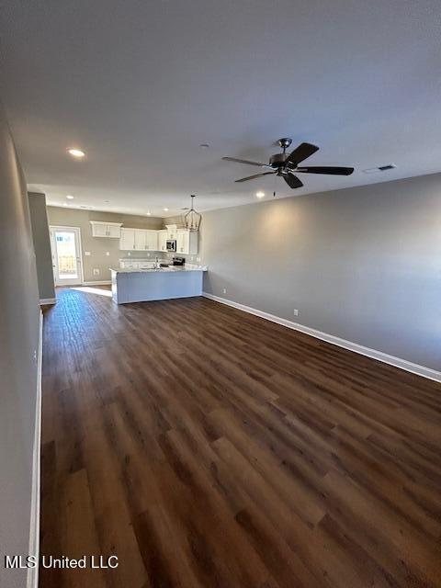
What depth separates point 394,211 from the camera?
11.4 feet

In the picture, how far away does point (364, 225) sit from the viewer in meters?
3.83

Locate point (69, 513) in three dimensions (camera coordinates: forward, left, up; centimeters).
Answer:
(148, 93, -134)

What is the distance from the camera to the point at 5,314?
1329mm

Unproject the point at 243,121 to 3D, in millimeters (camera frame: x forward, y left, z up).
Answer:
(1990, -186, 1424)

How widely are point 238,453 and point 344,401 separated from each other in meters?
1.47

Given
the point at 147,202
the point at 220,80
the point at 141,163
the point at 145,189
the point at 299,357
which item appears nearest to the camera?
the point at 220,80

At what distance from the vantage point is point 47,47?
1.30 meters

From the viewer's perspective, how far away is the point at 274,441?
2129 millimetres

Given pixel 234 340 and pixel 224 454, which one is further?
pixel 234 340

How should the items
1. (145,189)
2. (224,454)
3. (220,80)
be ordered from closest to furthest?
(220,80) < (224,454) < (145,189)

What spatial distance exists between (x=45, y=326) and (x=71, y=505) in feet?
13.0

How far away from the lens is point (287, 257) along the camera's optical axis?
16.7ft

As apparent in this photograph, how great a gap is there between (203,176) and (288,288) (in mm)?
2812

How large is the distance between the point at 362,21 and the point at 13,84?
2101 millimetres

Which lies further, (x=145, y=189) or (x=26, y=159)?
(x=145, y=189)

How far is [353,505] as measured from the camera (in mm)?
1618

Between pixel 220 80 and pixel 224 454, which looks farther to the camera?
pixel 224 454

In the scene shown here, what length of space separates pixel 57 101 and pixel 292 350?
159 inches

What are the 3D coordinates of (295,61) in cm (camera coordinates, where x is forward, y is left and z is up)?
(133, -41, 129)

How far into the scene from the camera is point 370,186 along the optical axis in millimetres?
3695

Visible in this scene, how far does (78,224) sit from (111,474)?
8480mm

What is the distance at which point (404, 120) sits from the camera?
1.92 m
